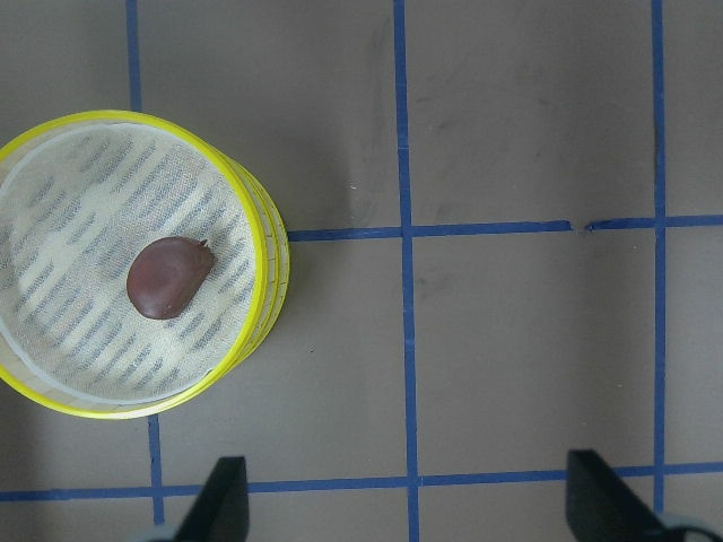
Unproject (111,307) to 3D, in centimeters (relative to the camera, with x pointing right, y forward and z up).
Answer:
(-19.8, 40.1, -3.1)

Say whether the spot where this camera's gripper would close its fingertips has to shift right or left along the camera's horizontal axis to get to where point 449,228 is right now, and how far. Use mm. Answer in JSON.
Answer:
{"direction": "right", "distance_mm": 64}

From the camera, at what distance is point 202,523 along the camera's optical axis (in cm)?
11.1

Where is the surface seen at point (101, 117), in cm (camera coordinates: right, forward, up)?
(-18.2, 35.5, 10.2)

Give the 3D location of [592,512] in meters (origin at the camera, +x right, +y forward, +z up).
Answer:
(0.056, 0.129, -0.061)

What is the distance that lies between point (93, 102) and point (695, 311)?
1.949ft

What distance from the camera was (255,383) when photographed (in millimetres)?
494

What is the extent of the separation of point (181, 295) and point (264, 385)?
0.158 metres

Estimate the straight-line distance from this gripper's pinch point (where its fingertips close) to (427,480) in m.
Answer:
0.375

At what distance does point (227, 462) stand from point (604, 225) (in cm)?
44.3

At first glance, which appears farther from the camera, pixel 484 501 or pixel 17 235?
pixel 484 501

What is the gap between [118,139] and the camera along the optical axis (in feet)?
1.261

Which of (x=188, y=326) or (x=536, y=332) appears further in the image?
(x=536, y=332)

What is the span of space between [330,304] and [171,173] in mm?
182

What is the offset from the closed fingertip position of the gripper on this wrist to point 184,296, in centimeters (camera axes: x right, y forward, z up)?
(-14.2, 21.4, 3.9)

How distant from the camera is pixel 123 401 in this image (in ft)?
1.292

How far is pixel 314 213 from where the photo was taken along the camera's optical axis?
0.483 m

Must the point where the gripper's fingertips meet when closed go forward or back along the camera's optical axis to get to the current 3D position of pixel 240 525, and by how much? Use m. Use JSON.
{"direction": "back", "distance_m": 0.024}

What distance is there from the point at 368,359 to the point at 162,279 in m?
0.210

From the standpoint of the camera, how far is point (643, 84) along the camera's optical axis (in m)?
0.478

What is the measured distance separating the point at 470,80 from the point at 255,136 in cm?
20.3

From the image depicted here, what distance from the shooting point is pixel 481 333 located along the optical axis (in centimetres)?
49.3

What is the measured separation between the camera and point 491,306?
49.1 cm

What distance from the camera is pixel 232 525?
0.127 m

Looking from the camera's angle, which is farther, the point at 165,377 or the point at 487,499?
the point at 487,499
